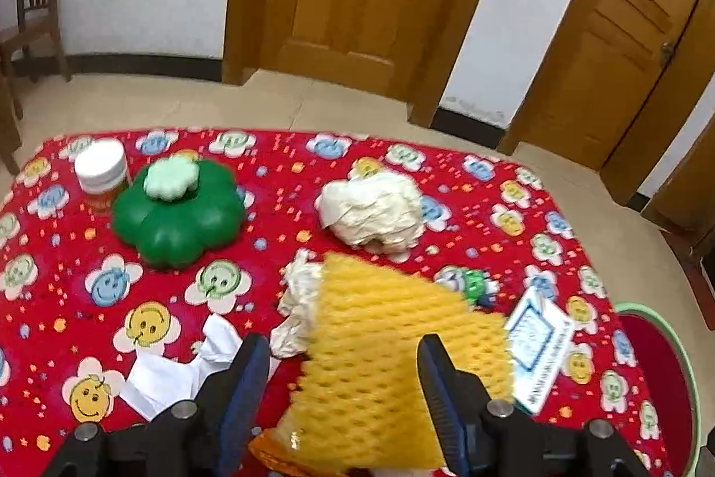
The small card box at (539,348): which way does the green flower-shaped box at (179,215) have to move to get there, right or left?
right
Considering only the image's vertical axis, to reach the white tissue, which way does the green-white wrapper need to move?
down
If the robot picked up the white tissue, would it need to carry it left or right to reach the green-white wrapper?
right
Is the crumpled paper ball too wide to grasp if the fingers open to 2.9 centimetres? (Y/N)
Y.
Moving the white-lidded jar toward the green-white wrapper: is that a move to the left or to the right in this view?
right
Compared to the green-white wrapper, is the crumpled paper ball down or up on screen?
up
